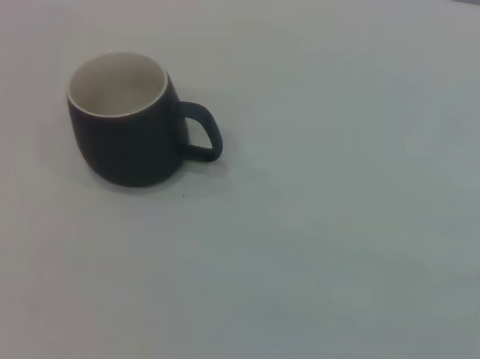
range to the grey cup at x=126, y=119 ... 51.7 centimetres
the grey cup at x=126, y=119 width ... 9.2 centimetres
